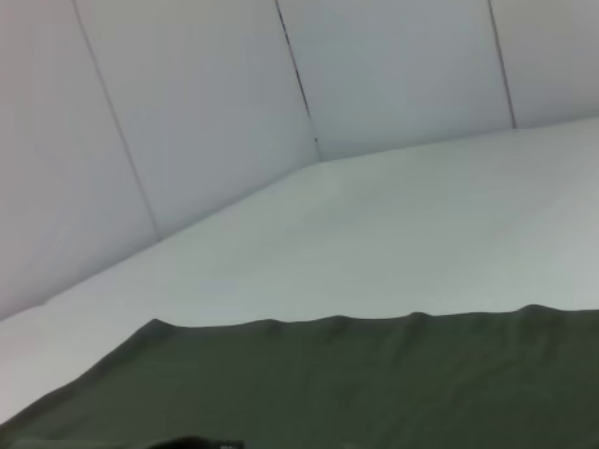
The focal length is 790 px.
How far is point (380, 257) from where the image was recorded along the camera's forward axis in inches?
29.67

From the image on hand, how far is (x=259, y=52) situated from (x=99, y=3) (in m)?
0.30

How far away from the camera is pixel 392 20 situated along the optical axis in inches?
48.10

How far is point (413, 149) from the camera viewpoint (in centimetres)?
126.8

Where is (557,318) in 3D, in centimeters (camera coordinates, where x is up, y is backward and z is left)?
(-6.0, -50.0, -16.6)

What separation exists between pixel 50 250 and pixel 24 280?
52mm

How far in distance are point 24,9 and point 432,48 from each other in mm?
571

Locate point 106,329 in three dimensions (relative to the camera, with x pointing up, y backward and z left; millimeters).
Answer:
(-104, -782, 190)

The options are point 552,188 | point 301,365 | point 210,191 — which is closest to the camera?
point 301,365

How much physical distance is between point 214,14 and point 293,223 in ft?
1.43

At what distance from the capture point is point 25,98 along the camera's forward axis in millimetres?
1029

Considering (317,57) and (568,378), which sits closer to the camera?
(568,378)

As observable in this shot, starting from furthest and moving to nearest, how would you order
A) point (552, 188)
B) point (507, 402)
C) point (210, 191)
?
point (210, 191) → point (552, 188) → point (507, 402)

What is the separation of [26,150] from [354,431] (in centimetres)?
72.9

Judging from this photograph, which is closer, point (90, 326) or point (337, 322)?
point (337, 322)

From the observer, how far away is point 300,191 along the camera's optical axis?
3.963ft

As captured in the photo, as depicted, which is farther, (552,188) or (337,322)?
(552,188)

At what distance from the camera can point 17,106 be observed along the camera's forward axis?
1.02 metres

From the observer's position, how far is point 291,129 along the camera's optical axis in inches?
54.36

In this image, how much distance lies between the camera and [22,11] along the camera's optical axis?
1.03 meters

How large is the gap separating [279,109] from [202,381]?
2.771 ft

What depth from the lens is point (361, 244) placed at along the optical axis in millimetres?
822

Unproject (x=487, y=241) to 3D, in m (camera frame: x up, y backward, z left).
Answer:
(-0.015, -0.701, -0.169)
